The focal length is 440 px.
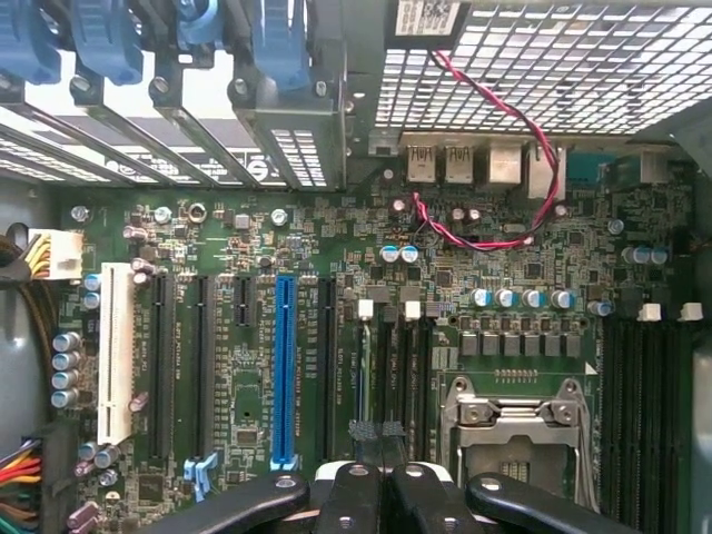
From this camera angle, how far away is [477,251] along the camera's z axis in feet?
0.732

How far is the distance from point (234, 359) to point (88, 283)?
0.080 metres

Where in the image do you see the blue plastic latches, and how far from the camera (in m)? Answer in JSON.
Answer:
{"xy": [106, 38], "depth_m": 0.099}

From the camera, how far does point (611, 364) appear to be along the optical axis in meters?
0.219

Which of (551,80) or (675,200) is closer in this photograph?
(551,80)

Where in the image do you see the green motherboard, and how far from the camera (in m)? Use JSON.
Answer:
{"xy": [335, 278], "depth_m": 0.212}

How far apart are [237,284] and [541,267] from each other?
15.3 centimetres

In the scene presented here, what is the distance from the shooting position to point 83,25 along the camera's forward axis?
0.097 meters

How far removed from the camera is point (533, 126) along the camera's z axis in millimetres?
118

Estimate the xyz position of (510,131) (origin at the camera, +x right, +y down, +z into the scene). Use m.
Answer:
(0.066, -0.060, 0.187)

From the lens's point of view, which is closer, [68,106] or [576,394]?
[68,106]

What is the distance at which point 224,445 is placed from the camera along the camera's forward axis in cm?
22.0

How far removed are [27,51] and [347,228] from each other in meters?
0.144

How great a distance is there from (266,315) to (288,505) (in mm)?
144

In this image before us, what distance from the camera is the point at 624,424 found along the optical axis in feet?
0.725

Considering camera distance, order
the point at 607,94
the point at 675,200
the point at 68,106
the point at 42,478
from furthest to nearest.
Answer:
the point at 675,200
the point at 42,478
the point at 607,94
the point at 68,106

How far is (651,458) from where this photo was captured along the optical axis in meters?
0.220

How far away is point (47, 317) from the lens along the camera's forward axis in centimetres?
21.5

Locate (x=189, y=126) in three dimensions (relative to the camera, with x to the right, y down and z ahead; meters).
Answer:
(-0.049, -0.043, 0.129)
